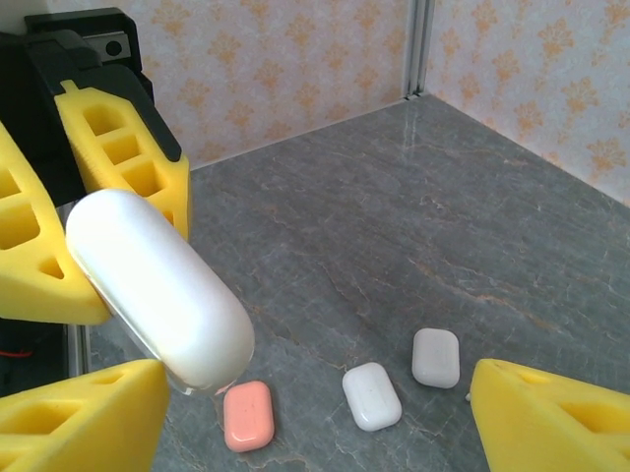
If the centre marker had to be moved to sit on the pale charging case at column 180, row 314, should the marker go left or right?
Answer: Left.
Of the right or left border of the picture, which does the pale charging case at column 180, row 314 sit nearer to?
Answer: Left.
